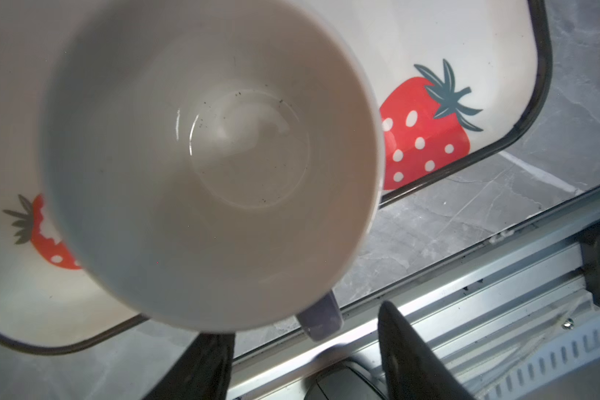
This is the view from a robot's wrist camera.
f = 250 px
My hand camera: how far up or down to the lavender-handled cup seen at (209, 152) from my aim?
4.0 cm up
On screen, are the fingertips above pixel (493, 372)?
yes
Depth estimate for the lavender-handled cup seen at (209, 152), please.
13.0 cm
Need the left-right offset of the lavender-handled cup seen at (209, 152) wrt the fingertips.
5.0 cm left
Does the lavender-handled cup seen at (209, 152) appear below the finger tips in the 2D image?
no
